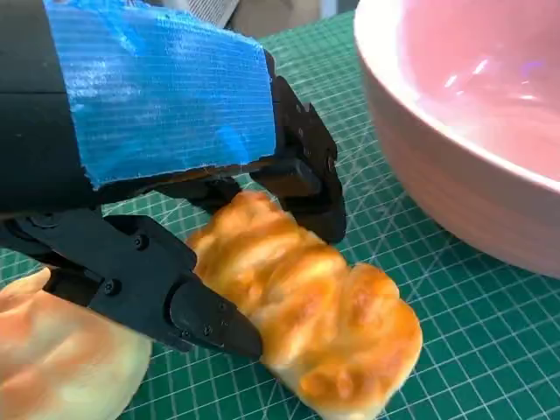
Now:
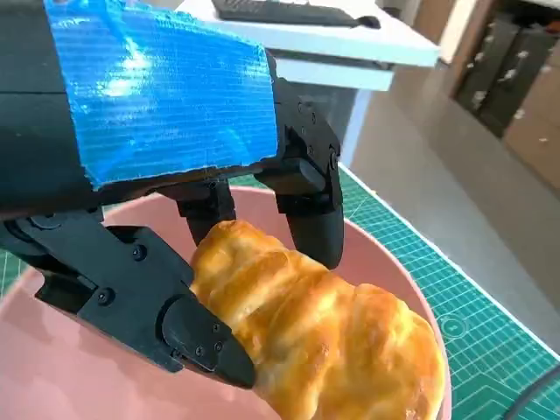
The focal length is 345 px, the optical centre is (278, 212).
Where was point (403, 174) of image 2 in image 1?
out of view
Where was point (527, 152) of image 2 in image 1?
out of view
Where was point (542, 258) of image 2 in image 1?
out of view
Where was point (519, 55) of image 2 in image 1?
out of view
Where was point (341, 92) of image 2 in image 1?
out of view
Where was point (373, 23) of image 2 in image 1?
out of view
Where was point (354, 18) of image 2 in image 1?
out of view
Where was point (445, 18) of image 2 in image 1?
out of view
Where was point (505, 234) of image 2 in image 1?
out of view
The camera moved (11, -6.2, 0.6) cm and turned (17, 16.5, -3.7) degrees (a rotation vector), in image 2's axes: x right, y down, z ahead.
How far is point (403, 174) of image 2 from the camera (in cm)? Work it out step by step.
Same point in image 1: out of view, so can't triangulate
Depth ≈ 183.2 cm
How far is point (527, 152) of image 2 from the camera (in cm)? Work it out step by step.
Same point in image 1: out of view, so can't triangulate
Depth ≈ 197.9 cm
